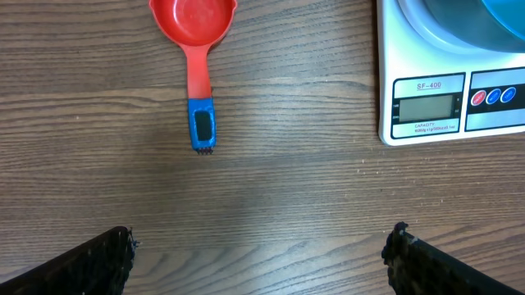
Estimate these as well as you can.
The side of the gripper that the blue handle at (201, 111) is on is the left.
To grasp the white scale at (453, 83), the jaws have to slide right.
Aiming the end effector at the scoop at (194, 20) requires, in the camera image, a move up.
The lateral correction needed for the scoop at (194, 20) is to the left.
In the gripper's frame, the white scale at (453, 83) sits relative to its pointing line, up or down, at two centimetres up.
